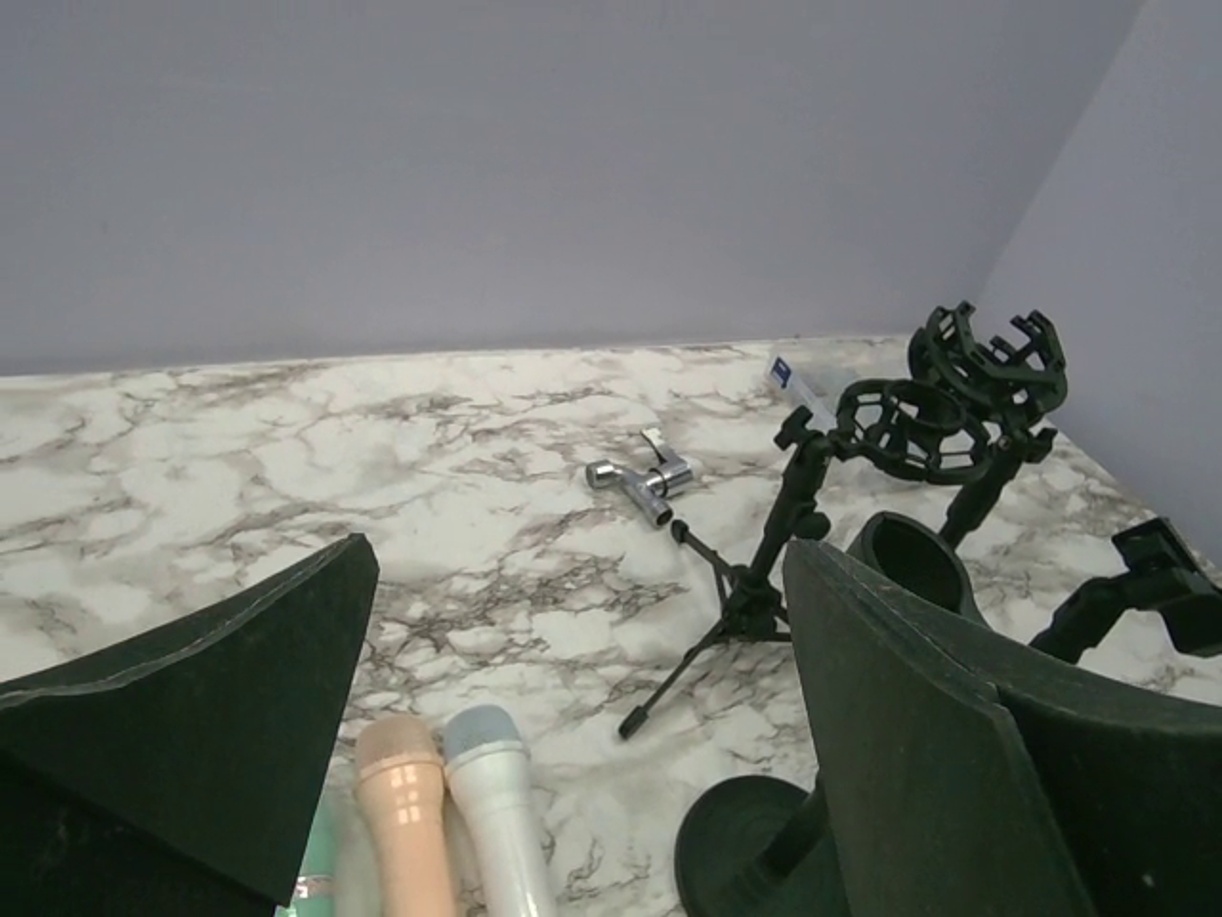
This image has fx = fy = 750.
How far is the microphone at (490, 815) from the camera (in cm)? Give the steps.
Actual size: about 3.5 cm
Edge pixels: (465, 821), (531, 808)
Size in pixels = sqrt((531 - 465)^2 + (821 - 808)^2) = 67 px
Distance = focal length * actual size / size in pixels = 750 * 3.5 / 67 = 39.2 cm
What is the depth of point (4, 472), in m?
0.539
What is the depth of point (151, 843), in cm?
7.7
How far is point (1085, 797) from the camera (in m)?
0.058
